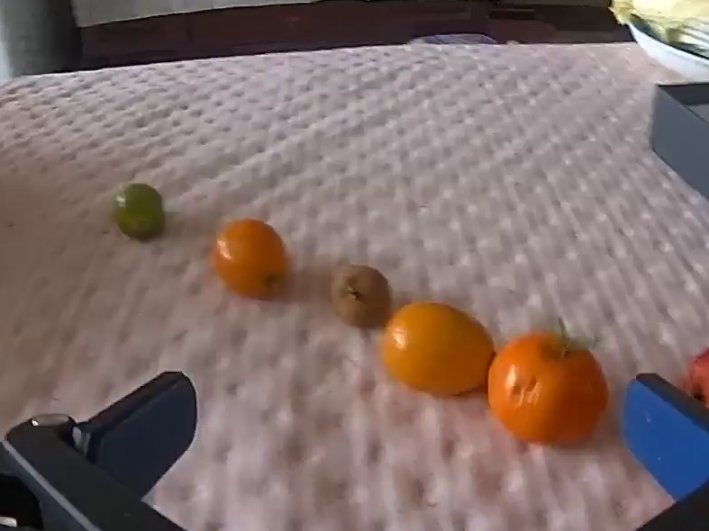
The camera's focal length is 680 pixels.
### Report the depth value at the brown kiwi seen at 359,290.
0.260 m

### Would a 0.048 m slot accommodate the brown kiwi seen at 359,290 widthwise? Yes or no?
yes

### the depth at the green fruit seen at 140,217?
0.310 m

